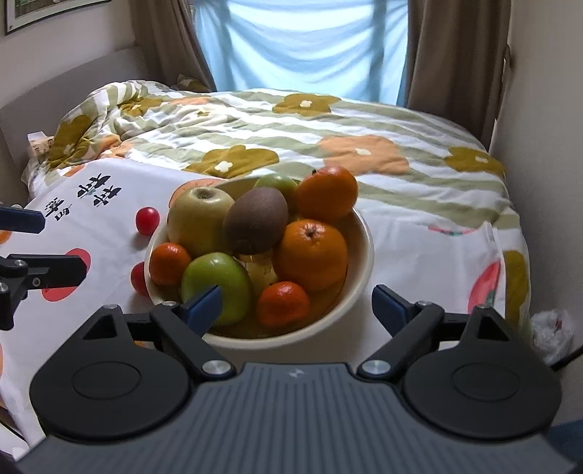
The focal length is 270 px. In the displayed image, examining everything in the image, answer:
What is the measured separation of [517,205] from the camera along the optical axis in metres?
0.78

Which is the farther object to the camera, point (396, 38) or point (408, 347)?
point (396, 38)

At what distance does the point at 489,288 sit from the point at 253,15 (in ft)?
5.64

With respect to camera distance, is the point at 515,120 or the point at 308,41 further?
the point at 308,41

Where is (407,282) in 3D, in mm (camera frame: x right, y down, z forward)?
(104, 52, 233)

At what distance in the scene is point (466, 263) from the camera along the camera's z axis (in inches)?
9.17

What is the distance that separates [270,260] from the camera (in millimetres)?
207

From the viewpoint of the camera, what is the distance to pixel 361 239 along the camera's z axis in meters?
0.23

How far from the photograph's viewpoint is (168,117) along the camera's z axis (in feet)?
3.51

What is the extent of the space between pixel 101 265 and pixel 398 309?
0.30 metres

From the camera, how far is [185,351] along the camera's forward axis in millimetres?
63

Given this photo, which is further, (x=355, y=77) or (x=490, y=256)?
(x=355, y=77)

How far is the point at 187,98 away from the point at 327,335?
141.5cm

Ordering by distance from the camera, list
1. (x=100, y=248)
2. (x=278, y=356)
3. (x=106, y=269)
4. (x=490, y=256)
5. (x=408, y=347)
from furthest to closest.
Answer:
(x=100, y=248) → (x=106, y=269) → (x=490, y=256) → (x=278, y=356) → (x=408, y=347)

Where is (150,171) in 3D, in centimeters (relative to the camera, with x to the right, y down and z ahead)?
(-23.6, -8.7, 39.3)

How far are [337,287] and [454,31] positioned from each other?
1317mm

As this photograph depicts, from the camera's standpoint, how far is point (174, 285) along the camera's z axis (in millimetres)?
192

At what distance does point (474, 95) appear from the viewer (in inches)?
39.54

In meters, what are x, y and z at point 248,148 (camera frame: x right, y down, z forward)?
(-0.144, -0.241, 0.821)

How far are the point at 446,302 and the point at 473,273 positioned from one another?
45mm

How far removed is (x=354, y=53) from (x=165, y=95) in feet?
3.51

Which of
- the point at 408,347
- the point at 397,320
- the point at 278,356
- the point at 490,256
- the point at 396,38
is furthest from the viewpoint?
the point at 396,38

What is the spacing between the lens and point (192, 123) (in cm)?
101.7
